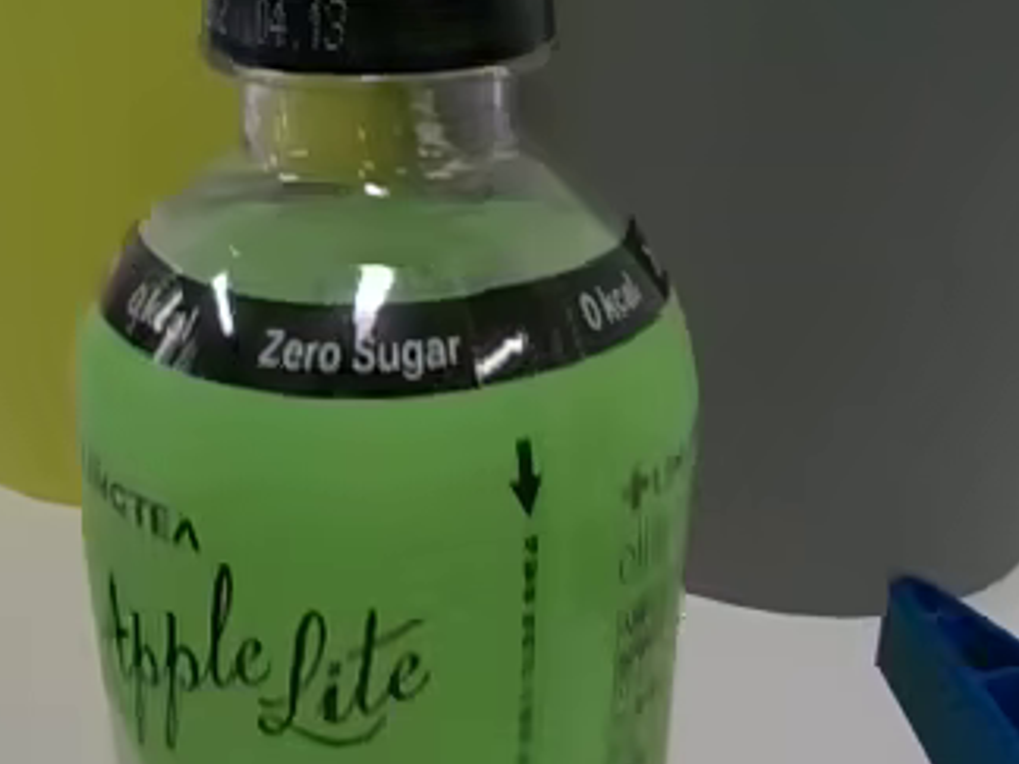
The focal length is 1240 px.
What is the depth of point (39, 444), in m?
0.368
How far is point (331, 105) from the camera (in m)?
0.103
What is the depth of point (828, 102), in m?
0.260
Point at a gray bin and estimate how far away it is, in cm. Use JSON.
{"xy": [891, 136], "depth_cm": 26.1}
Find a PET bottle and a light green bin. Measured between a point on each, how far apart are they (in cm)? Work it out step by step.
PET bottle: at (388, 642), depth ≈ 10.3 cm
Light green bin: at (55, 92), depth ≈ 31.0 cm
Offset in the image plane ≈ 11.7 cm
Depth offset = 31.0 − 10.3 = 20.7 cm
Straight-line distance = √(offset in the image plane² + depth offset²) = √(11.7² + 20.7²) = 23.8 cm
